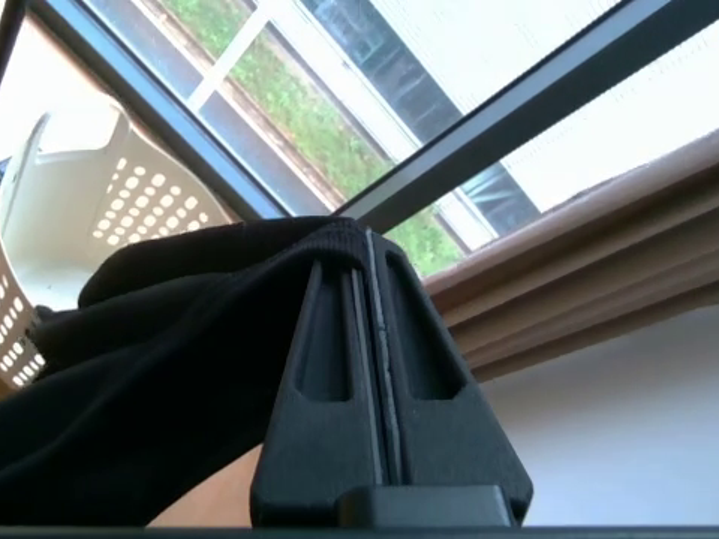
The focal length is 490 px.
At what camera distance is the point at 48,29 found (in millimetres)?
958

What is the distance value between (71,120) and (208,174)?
0.40 m

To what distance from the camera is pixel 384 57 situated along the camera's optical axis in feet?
3.33

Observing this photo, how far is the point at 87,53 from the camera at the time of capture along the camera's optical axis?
984 mm

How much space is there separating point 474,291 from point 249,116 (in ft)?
2.17

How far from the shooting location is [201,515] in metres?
0.85

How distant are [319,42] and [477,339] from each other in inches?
27.52

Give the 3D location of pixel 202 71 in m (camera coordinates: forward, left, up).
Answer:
(1.100, 0.365, 0.463)

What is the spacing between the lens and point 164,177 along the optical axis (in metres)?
0.83

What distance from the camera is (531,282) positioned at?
92.7cm

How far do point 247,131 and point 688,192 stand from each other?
886 millimetres

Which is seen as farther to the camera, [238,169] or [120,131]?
[238,169]

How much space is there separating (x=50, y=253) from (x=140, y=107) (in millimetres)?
422

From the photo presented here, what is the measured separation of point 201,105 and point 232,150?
12.5cm

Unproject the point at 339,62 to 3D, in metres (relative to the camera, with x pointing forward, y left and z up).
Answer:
(1.040, 0.044, 0.447)

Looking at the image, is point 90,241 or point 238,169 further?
point 238,169

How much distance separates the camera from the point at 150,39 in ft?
3.42

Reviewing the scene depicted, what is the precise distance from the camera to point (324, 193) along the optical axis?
4.055 feet

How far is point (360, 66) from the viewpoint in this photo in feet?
3.40

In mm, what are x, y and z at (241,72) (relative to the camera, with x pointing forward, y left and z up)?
(1103, 273, 458)
